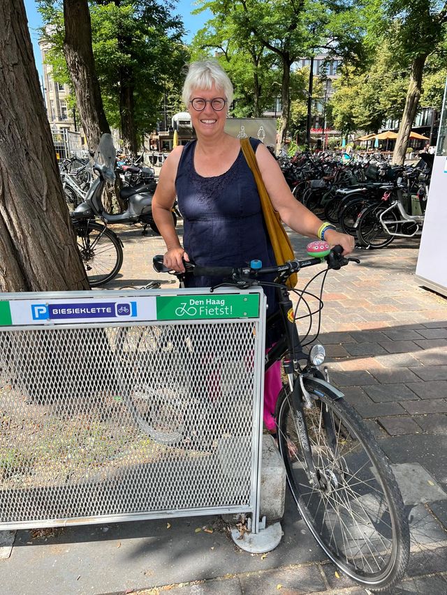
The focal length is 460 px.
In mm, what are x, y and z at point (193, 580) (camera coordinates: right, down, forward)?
(-129, 1203, 1955)

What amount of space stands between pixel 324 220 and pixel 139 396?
29.9ft

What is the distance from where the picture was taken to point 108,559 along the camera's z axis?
2057 mm

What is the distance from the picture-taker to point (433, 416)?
311 cm

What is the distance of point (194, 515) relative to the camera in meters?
2.04

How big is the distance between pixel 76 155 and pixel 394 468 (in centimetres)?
1836

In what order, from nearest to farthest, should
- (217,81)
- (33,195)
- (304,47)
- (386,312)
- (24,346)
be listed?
(24,346)
(217,81)
(33,195)
(386,312)
(304,47)

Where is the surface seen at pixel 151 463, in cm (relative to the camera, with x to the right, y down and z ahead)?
(-31, 72, 198)

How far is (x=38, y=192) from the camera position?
251cm

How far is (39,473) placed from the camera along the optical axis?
6.44 feet

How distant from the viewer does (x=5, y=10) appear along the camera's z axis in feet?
7.47

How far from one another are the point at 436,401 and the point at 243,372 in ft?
6.92

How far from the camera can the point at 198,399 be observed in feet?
6.12

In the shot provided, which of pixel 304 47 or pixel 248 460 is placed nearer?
pixel 248 460

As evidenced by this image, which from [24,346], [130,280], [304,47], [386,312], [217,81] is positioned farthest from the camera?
[304,47]

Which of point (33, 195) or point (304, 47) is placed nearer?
point (33, 195)

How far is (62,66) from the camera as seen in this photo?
61.3 ft

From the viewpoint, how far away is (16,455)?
193 centimetres

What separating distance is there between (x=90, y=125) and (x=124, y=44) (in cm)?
1068

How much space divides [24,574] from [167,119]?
77505 mm

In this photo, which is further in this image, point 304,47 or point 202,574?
point 304,47

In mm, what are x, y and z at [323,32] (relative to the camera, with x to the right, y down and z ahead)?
(4281, -11417, 19781)

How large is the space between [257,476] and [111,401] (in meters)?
0.72
